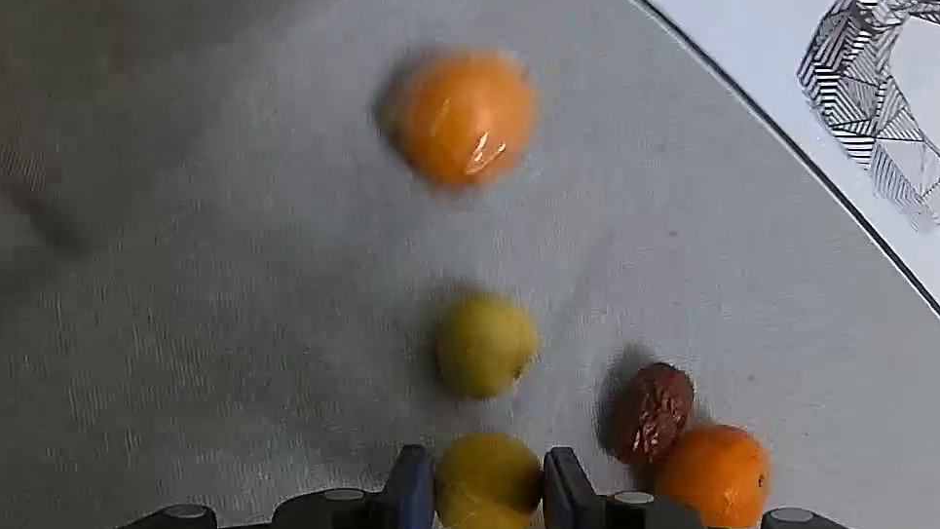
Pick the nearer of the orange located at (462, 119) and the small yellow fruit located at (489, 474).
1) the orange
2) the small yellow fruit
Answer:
2
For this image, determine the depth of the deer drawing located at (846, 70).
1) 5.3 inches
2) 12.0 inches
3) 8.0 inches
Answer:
2
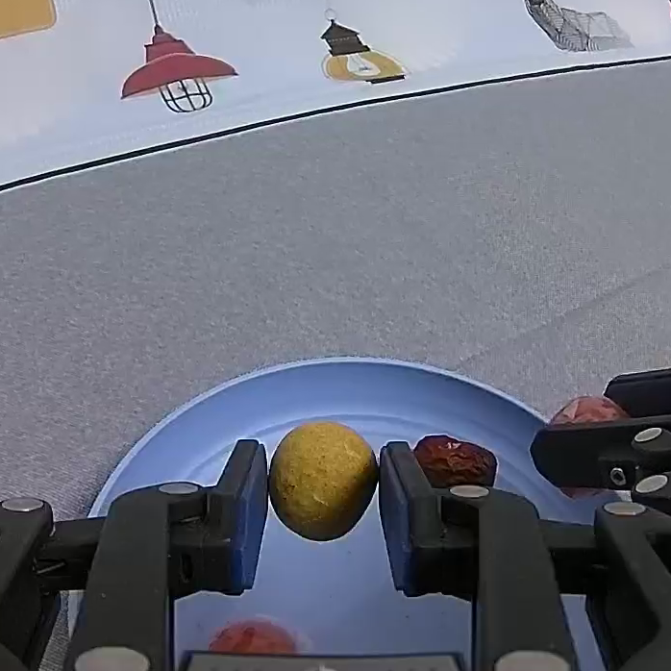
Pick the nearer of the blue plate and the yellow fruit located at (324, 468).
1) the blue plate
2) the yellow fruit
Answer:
2
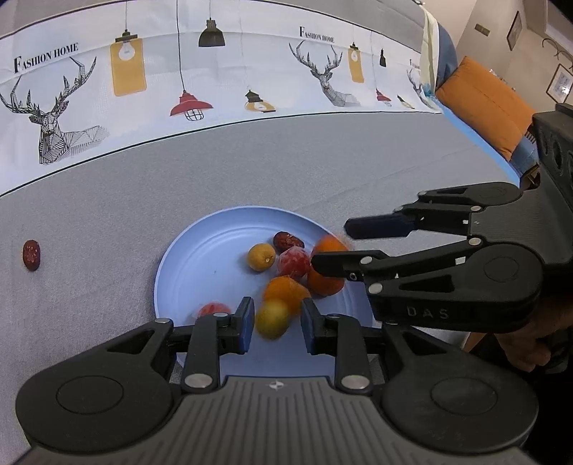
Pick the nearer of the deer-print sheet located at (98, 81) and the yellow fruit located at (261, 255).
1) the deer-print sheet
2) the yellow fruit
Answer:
2
